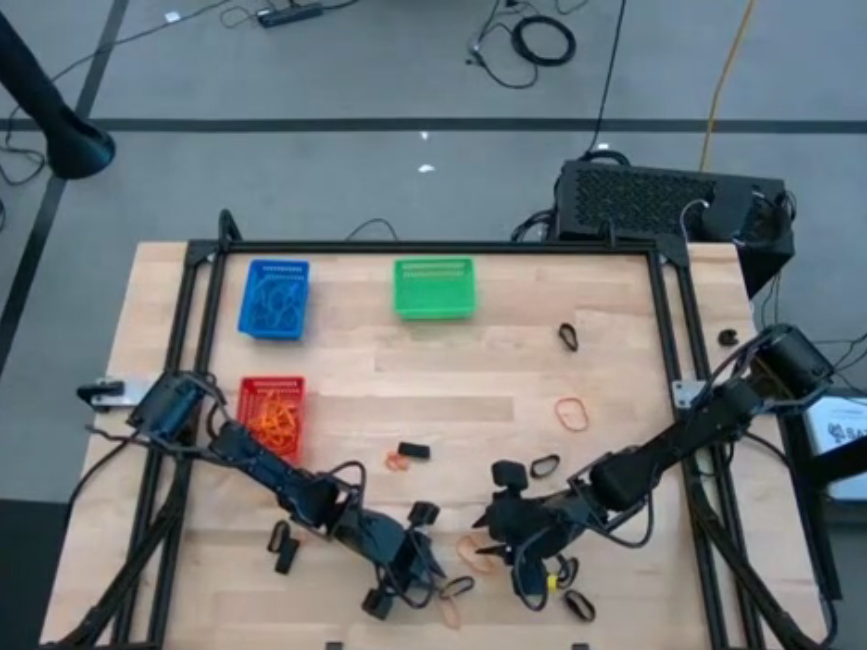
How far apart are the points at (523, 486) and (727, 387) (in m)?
0.333
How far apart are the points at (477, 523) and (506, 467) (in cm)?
10.3
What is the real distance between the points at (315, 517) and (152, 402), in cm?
27.4
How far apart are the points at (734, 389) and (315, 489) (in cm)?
53.7
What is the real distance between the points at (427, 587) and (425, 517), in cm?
10.8
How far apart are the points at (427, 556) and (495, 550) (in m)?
0.101
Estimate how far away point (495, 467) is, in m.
0.871
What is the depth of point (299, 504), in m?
0.789
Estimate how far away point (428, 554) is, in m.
0.833
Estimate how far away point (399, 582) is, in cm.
86.5
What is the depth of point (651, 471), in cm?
71.5
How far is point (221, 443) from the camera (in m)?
0.687
